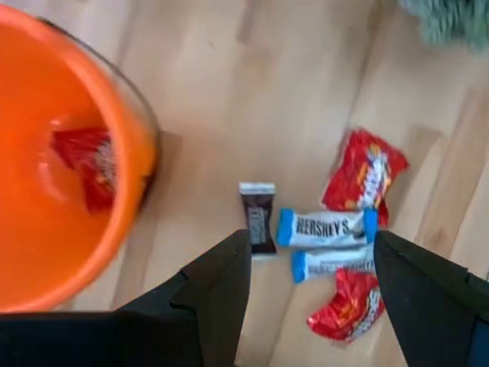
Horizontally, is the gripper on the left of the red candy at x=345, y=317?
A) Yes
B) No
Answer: A
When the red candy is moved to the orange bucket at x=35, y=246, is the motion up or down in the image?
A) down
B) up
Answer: B
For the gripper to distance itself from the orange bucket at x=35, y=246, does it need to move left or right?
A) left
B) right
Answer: B
